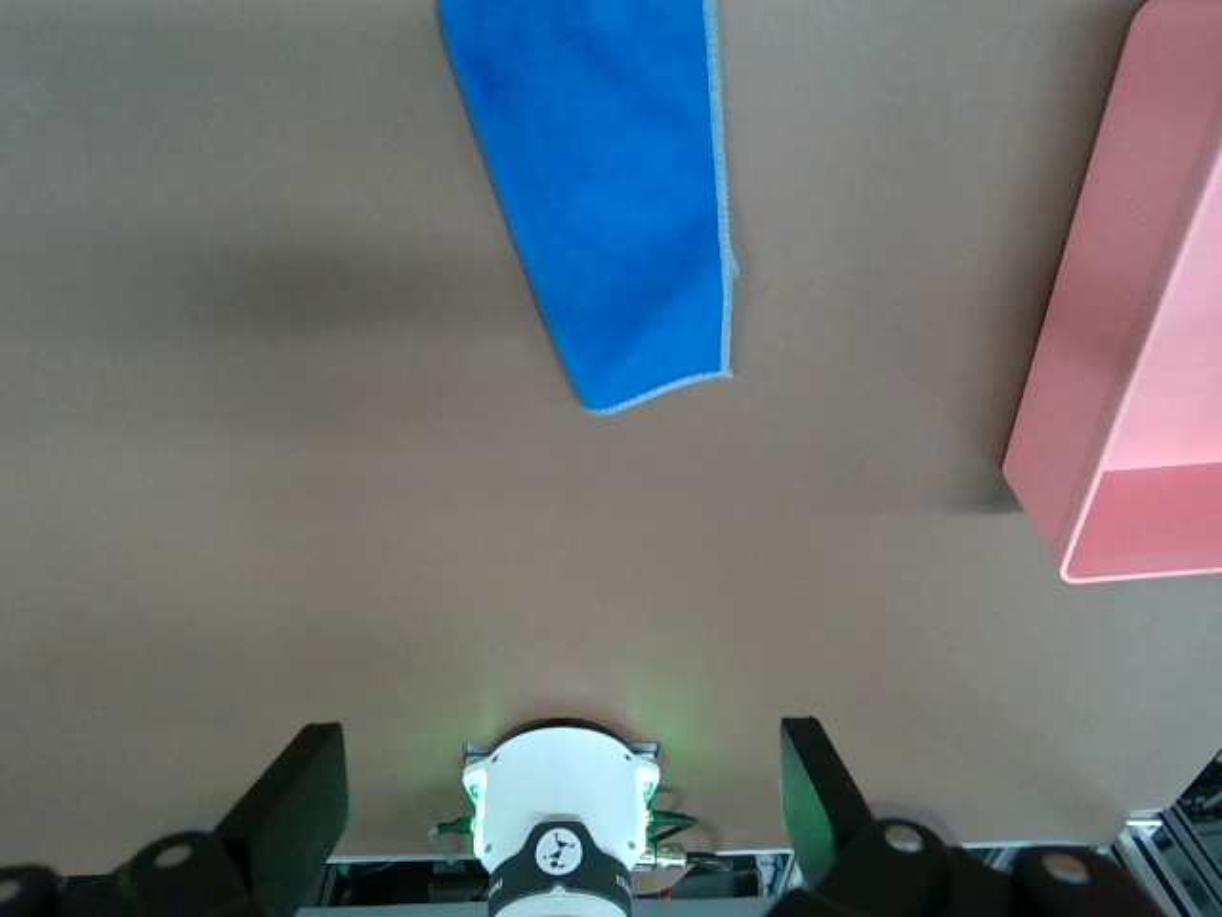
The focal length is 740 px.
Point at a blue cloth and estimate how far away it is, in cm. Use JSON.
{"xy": [592, 96], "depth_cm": 38.2}
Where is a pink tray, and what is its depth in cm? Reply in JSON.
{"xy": [1131, 272], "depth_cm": 37.8}
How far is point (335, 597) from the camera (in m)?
0.578
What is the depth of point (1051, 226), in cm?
43.3
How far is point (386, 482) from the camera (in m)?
0.518
